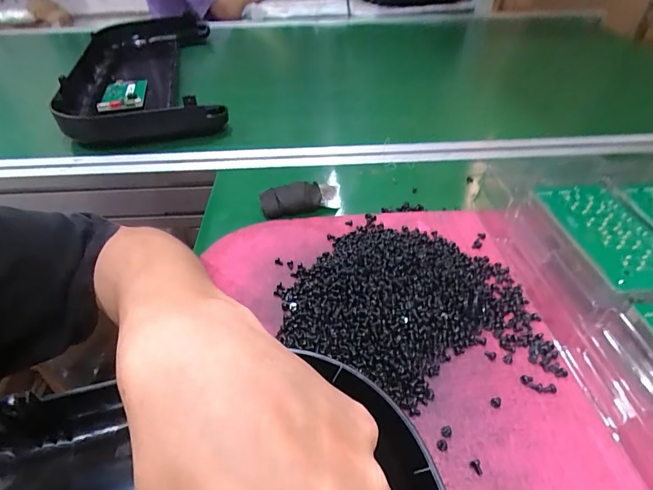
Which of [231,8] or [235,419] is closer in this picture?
[235,419]

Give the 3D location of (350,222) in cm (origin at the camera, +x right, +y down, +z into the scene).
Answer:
(2.0, -1.9, 33.2)

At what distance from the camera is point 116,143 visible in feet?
1.520

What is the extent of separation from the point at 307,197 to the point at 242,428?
0.260 meters

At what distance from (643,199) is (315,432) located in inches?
12.40

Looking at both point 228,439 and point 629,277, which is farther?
point 629,277

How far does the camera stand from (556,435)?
208 mm

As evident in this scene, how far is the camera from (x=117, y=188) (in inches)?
17.42

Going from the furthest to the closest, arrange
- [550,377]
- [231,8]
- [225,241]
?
[231,8] → [225,241] → [550,377]

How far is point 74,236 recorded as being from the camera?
0.871ft

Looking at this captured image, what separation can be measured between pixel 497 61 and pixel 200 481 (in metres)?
1.164

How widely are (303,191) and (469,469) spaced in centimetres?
24.7

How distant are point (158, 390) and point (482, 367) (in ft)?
0.615

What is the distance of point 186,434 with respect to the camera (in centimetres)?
11.6

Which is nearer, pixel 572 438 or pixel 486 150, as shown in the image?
pixel 572 438

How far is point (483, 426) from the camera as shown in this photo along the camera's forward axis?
8.29 inches

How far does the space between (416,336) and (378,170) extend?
0.712ft

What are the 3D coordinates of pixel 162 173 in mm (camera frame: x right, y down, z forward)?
(-185, -81, 427)

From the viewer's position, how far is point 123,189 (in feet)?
1.452

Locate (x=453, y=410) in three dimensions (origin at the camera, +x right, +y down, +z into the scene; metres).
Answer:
(0.070, 0.091, 0.217)

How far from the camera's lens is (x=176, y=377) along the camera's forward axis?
12.5cm

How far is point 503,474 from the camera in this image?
0.194 metres

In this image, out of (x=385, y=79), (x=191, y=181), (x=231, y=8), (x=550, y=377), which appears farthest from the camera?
(x=231, y=8)
